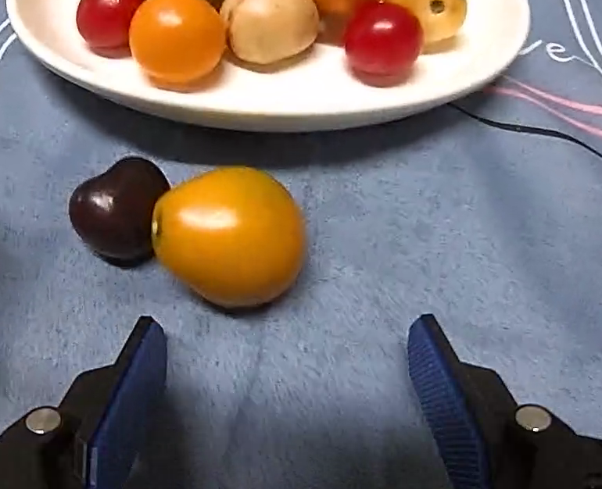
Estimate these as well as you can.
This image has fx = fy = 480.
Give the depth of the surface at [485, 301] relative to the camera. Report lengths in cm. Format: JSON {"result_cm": 14.2}
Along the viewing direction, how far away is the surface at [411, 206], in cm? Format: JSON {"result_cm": 15.7}
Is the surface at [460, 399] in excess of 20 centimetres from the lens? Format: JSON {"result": false}
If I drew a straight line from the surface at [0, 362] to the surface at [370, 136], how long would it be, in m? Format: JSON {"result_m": 0.144}
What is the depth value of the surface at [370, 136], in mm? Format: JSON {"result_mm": 168}
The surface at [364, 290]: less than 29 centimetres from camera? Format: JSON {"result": true}
